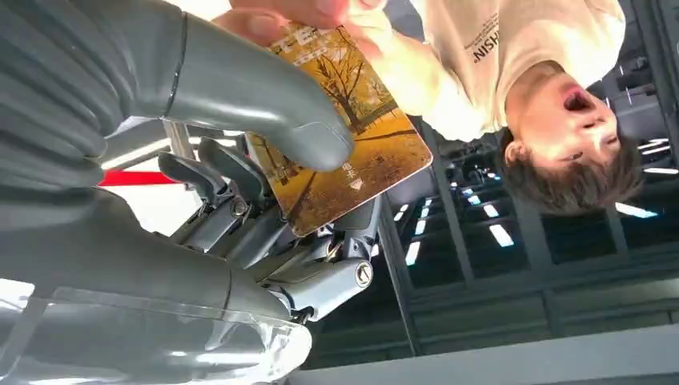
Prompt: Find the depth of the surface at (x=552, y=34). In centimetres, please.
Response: 62.2 cm.

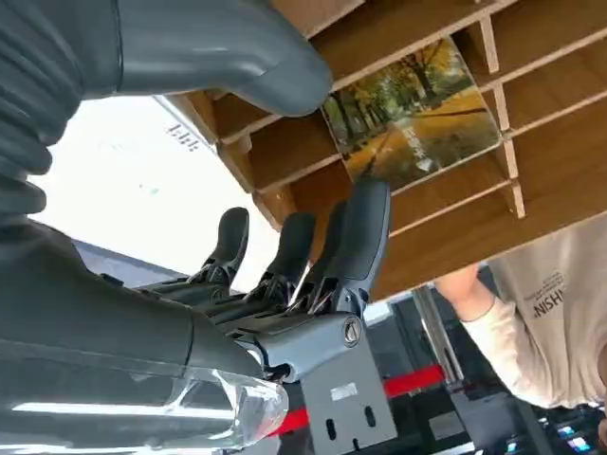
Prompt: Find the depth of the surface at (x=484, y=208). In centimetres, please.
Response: 20.6 cm.

